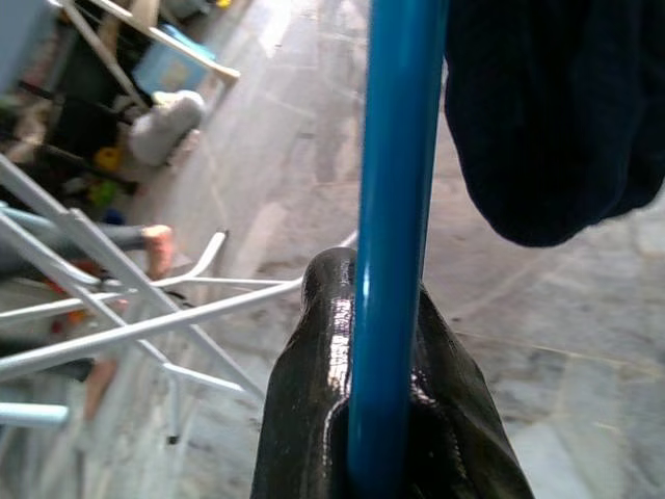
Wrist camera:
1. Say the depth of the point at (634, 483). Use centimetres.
The distance between the lens and the point at (634, 483) is 54.5 cm.
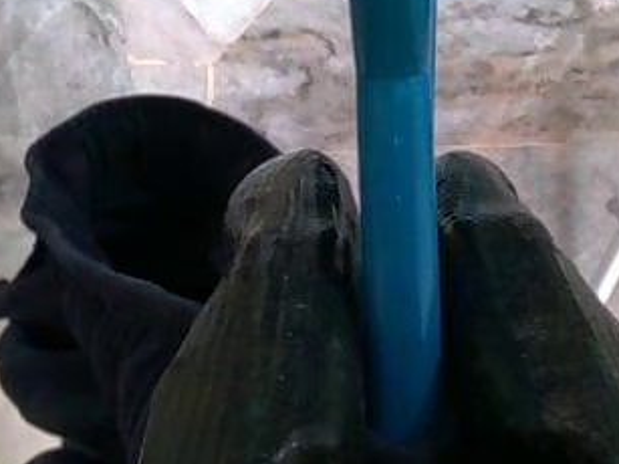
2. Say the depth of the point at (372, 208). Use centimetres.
The distance between the lens and the point at (372, 208) is 6.8 cm.
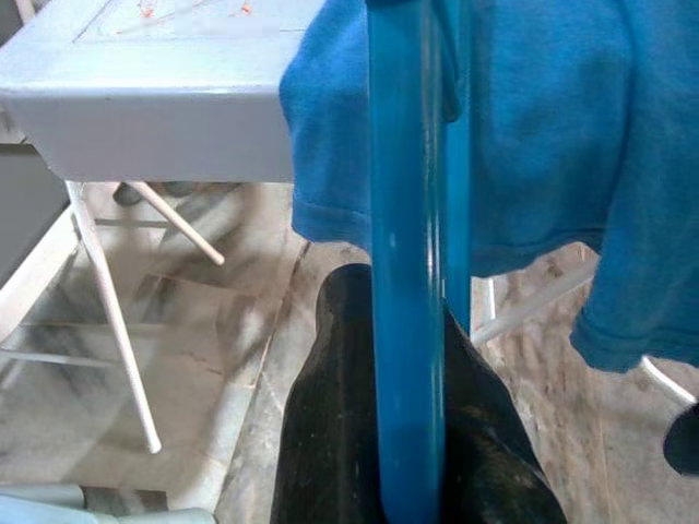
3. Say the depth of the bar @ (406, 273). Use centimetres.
The distance between the lens and the bar @ (406, 273) is 5.3 cm.
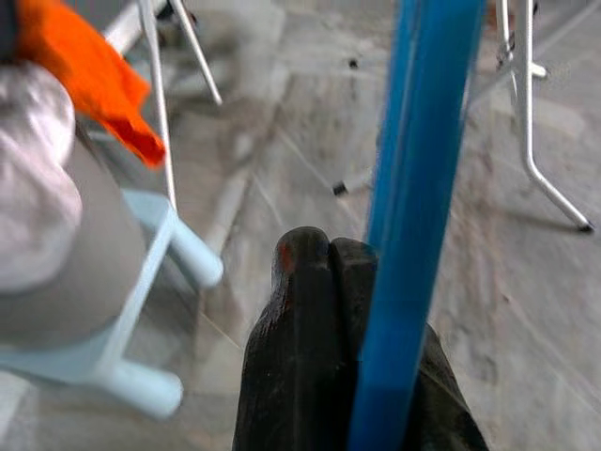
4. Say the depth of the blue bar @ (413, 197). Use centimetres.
The distance between the lens and the blue bar @ (413, 197) is 5.6 cm.
